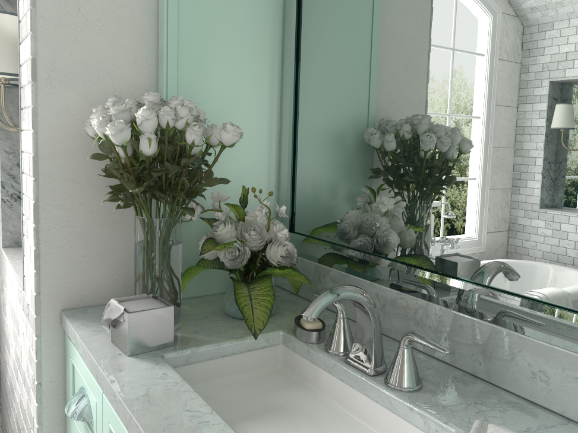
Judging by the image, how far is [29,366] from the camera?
1.68 meters

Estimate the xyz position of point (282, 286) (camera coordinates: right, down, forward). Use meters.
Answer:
(-0.02, 0.25, 1.88)

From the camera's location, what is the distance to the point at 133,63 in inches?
62.8

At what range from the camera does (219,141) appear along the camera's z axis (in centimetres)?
138

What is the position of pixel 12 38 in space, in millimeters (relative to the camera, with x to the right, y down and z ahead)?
(-898, -579, 1693)

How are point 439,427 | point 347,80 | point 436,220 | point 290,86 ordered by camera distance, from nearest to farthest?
1. point 439,427
2. point 436,220
3. point 347,80
4. point 290,86

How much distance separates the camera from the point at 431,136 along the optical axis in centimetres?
129

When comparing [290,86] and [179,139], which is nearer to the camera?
[179,139]

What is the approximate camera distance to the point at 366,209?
4.94 ft

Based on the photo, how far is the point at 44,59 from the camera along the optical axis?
4.79ft

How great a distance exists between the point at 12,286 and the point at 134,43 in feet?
3.53

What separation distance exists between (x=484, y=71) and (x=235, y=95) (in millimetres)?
846

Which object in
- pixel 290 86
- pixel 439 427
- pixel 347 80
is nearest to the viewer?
pixel 439 427

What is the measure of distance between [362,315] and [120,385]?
0.55 meters

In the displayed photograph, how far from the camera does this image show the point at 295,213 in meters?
1.81

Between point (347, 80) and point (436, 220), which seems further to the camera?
point (347, 80)

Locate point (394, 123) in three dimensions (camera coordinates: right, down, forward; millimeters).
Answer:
(282, -248, 1392)

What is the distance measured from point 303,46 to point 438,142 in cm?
67

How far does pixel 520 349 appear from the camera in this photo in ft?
3.64

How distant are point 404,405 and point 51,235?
1.08 meters

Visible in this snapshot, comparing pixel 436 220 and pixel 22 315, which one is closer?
pixel 436 220

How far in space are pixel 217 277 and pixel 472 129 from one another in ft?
3.20

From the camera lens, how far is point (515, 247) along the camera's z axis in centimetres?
112
